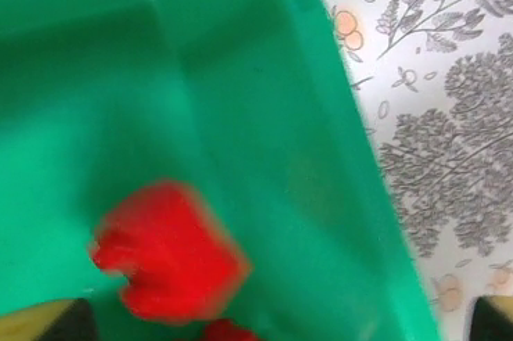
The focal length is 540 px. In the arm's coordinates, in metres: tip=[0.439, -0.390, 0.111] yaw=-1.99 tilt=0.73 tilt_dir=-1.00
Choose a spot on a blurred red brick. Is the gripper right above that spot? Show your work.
Blurred red brick: at (167, 252)
Spot straight below the gripper: (194, 285)
Offset right in the picture ≈ -0.007 m
Offset up in the picture ≈ 0.008 m
Picture right, in the arm's axes = (cos(yaw), sin(yaw)) = (cos(-1.99), sin(-1.99)) = (-0.407, -0.913)
Picture up, in the arm's axes = (-sin(yaw), cos(yaw)) = (0.913, -0.407)
Move = offset right × picture right + offset up × picture up = -0.007 × (-0.407, -0.913) + 0.008 × (0.913, -0.407) = (0.010, 0.003) m
Goal = tip + move = (0.439, -0.390) + (0.010, 0.003) = (0.449, -0.387) m
Length of the move = √(0.010² + 0.003²) = 0.010 m
Lined up (within 0.02 m)? 0.010 < 0.02, so yes
